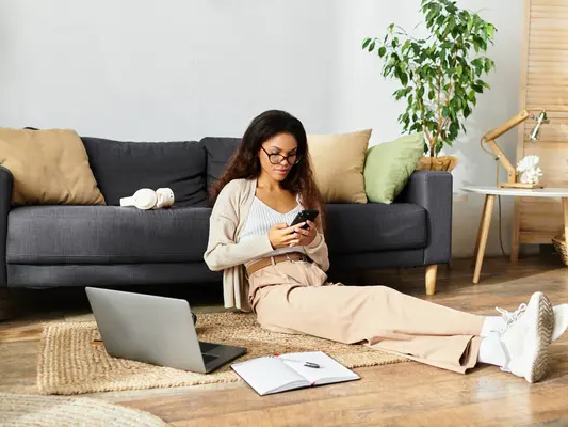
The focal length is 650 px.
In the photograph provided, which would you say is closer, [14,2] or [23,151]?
[23,151]

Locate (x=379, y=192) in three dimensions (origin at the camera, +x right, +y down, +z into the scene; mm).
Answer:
(471, -102, 3179)

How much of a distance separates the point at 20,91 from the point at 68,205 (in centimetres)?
100

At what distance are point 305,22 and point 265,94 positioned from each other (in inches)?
20.3

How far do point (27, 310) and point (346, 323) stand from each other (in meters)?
1.46

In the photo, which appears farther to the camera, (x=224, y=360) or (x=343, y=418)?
(x=224, y=360)

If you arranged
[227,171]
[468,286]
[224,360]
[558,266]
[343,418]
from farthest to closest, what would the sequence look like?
[558,266]
[468,286]
[227,171]
[224,360]
[343,418]

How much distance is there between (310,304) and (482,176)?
8.49 feet

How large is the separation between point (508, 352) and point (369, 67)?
2.61 m

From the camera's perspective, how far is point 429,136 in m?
4.03

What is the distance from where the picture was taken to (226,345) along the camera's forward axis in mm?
2206

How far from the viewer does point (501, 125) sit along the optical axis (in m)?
4.07

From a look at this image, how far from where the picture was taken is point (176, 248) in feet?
8.82

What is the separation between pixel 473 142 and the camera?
4.39 metres

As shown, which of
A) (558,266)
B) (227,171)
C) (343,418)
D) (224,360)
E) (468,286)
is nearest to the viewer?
(343,418)

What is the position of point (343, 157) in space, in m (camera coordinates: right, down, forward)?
(0.30, -0.28, 3.28)

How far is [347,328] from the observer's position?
7.21 feet

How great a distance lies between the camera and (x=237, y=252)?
2314 millimetres

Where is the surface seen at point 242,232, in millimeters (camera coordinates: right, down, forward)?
(-155, 70, 2425)

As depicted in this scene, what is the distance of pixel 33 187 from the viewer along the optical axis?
2823mm

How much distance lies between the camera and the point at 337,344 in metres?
2.25

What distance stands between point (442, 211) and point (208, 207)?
1154mm

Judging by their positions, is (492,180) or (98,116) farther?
(492,180)
